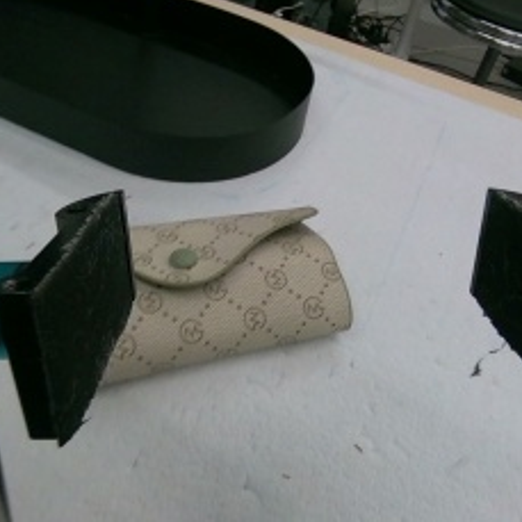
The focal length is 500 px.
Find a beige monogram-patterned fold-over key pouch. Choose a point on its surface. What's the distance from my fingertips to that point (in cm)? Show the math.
Where the fingertips would meet: pixel (302, 276), depth ≈ 11.2 cm
Beige monogram-patterned fold-over key pouch: pixel (242, 292), depth ≈ 18.7 cm
Forward = object depth - fingertip depth = 18.7 - 11.2 = 7.5 cm
Right of the fingertips ≈ -1.7 cm
Down from the fingertips ≈ 1.0 cm
Distance = √(forward² + right² + down²) = √(7.5² + (-1.7)² + 1.0²) = 7.8 cm
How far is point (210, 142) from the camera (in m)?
0.245
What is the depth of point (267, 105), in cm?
32.5
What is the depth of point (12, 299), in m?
0.069
